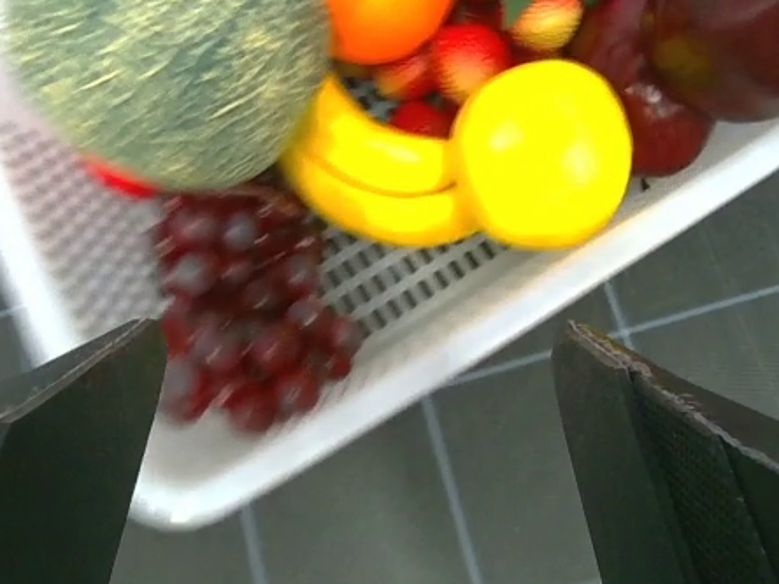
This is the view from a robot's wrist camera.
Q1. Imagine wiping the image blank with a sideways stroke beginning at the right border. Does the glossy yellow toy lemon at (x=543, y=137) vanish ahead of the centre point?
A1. yes

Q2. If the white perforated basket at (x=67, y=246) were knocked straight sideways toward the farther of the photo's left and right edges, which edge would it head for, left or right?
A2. right

